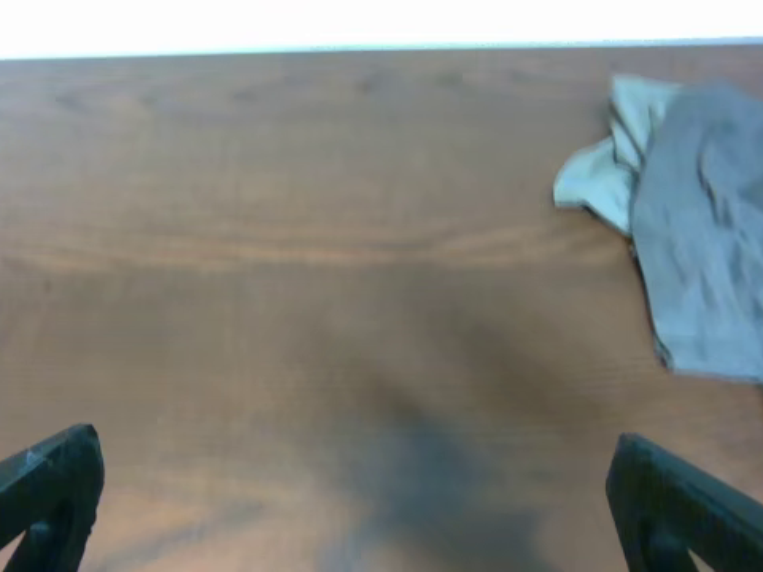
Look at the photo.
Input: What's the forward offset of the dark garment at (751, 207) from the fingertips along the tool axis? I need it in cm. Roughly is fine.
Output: 28 cm
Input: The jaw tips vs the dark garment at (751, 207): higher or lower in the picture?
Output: lower
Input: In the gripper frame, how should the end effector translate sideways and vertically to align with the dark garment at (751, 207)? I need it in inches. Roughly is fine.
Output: right: 11 in, down: 1 in
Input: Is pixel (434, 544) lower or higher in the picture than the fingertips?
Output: lower
